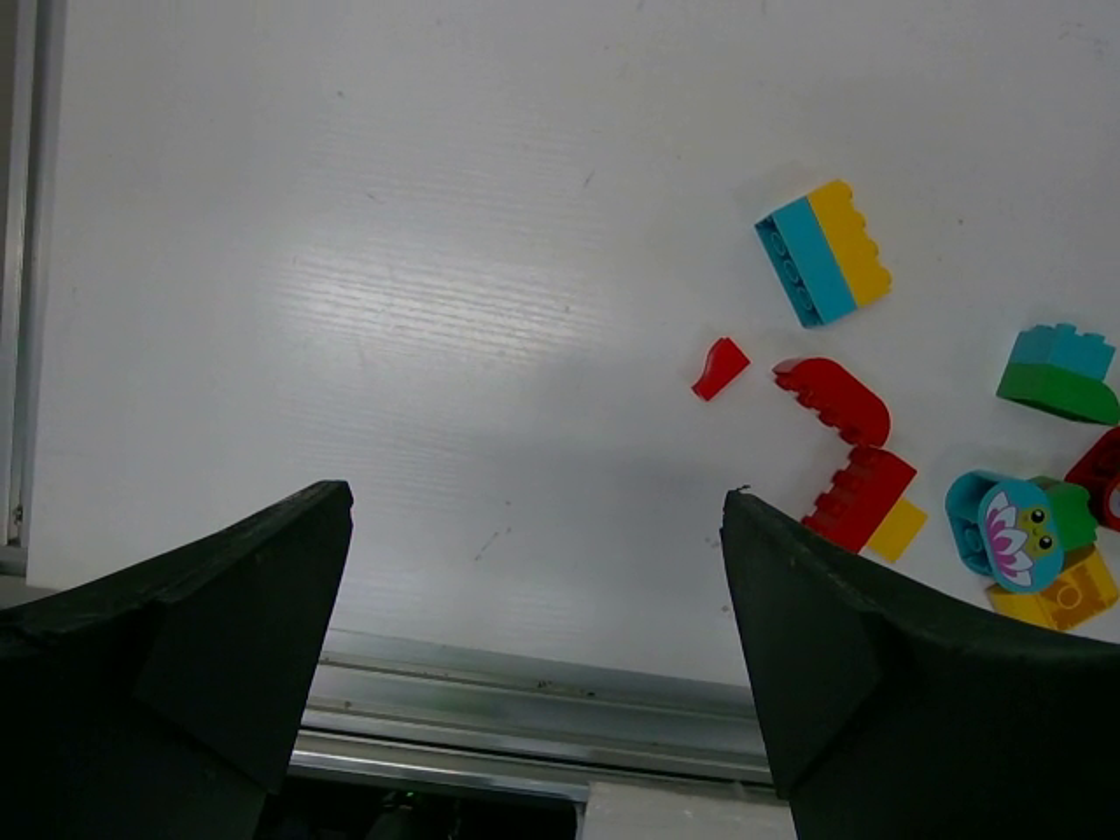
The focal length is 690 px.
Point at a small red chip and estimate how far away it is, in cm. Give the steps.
Location: (720, 368)
Edge pixels: (693, 392), (737, 347)
Size in the image = √((737 - 693)² + (392 - 347)²) = 63 px
Actual size ≈ 3.3 cm
Distance from the camera = focal length · actual size / size in the image = 690 · 3.3 / 63 = 36.1 cm
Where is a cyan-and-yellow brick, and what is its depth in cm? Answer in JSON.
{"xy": [825, 251], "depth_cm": 34.6}
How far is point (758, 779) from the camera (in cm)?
41.5
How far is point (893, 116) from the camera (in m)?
0.369
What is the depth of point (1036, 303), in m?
0.378
